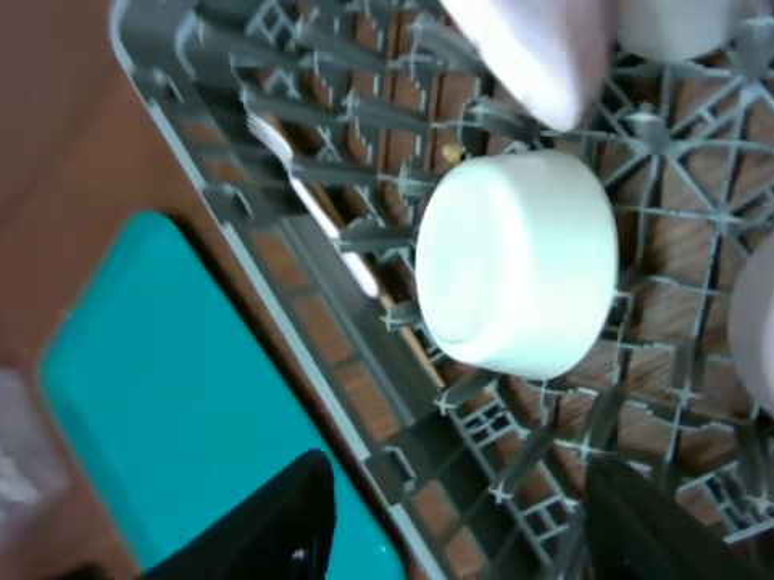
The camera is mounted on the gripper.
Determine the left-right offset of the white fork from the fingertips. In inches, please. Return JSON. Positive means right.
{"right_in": -5}
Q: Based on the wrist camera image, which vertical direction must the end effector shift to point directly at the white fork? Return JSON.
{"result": "up"}
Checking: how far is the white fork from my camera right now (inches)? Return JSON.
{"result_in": 14}
